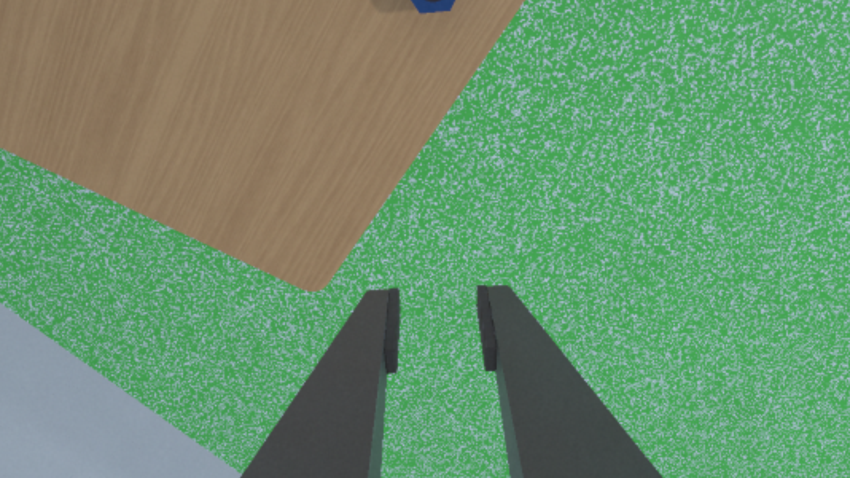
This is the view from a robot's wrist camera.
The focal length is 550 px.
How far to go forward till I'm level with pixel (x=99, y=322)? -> About 12.2 centimetres along the axis.
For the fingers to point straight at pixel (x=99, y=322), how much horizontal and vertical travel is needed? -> Jog 17.3 centimetres to the left and 11.3 centimetres down.
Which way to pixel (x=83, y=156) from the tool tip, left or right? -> Hmm, left.
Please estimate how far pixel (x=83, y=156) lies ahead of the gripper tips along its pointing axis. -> Still 11.9 centimetres.
